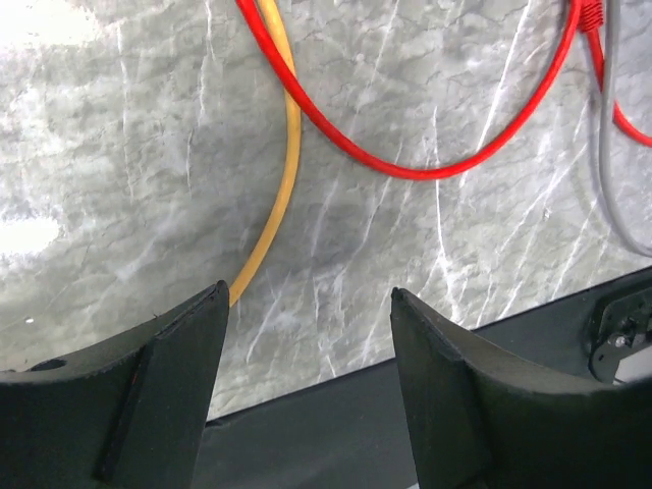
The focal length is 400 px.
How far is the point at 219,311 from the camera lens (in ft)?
0.46

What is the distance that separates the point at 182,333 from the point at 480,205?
0.646 ft

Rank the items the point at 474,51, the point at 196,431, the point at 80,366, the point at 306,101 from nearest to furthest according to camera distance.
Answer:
the point at 80,366 → the point at 196,431 → the point at 306,101 → the point at 474,51

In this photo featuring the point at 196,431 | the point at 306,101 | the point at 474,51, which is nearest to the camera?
the point at 196,431

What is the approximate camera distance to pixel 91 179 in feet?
0.51

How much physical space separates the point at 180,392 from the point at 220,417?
0.412ft

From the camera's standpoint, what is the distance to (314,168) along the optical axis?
7.53 inches

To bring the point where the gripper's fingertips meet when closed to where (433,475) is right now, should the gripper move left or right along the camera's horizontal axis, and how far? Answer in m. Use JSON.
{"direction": "right", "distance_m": 0.032}

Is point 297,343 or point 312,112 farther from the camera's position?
point 297,343

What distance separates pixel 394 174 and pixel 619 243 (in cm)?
23.1

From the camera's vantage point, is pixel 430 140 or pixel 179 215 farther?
pixel 430 140

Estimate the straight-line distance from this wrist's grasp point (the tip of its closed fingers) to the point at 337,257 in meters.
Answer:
0.07

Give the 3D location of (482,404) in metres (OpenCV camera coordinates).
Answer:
(0.026, 0.026, 0.064)

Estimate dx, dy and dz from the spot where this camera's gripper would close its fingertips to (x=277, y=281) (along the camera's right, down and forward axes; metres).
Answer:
(-0.018, 0.000, 0.053)

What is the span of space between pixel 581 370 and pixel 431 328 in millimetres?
326

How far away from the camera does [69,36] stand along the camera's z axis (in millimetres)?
139

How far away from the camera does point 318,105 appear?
182mm

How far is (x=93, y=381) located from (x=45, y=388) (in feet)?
0.04

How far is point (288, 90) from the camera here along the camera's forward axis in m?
0.16

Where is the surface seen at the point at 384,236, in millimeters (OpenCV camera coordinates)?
(33, -6, 220)

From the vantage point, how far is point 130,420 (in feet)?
0.25

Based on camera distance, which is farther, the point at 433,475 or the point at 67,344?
the point at 67,344

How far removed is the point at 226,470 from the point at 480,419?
200mm

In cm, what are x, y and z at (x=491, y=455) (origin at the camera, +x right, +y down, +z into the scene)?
(2.6, 3.3, 6.3)

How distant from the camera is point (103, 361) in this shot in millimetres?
77

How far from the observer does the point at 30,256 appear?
0.15 m

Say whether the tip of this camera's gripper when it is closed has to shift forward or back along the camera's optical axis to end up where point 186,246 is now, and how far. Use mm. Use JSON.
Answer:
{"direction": "forward", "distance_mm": 29}
